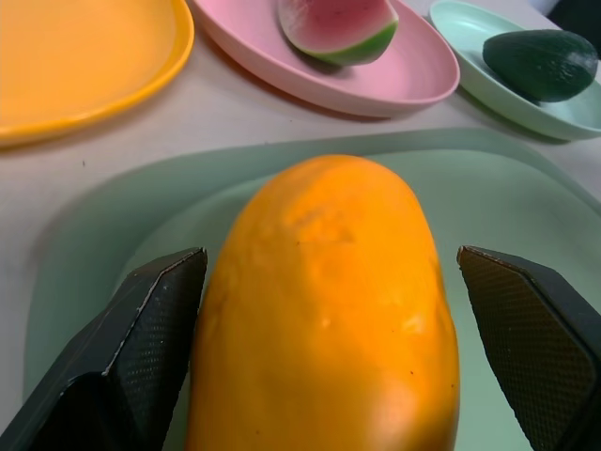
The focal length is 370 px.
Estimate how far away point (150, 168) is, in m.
0.137
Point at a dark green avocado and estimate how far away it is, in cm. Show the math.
Pixel: (547, 65)
Edge pixels: (540, 30), (540, 101)
Span in pixels = 101 − 30 = 71 px
Actual span ≈ 4.9 cm
Distance from the camera = focal length × actual span / span in pixels = 370 × 4.9 / 71 = 25.5 cm
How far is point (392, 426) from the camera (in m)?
0.062
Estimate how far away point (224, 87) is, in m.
0.184
